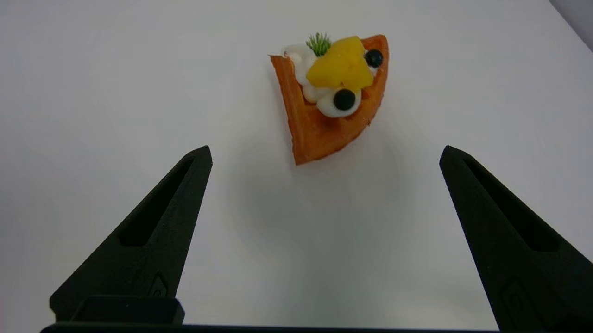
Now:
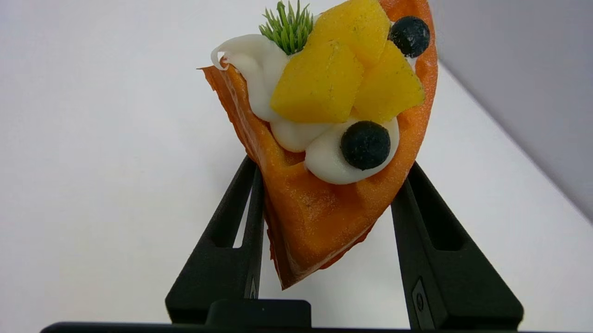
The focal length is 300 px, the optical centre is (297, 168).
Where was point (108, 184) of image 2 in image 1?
[239, 77]
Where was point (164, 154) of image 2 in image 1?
hidden
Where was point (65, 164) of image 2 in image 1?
[206, 56]
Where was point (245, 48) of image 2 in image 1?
moved
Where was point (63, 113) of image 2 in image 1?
[205, 16]
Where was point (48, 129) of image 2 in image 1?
[193, 27]
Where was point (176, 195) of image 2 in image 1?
hidden
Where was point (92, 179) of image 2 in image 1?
[227, 71]
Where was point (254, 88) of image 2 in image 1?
moved
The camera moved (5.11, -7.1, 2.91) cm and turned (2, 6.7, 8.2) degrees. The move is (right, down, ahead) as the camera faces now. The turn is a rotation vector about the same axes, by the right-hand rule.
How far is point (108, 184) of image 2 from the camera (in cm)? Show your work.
Match in image 1: (239, 77)
Lens distortion: small
Without the rotation = (239, 77) rotated by (-2, -6.7, -8.2) degrees = (190, 97)
Shift in y = 97 - 184 = -87 px
Pixels from centre = 97 - 168 = -71 px
Depth = (focal length * move down - pixels from centre * move ahead) / shift = (300 * (-7.1) - (-71) * 2.91) / (-87) = (-2130 - (-206.61)) / (-87) = -1923.39 / (-87) = 22.1 cm
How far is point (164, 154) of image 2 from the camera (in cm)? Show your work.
Match in image 1: hidden, so can't triangulate
Depth by eye: about 23.8 cm
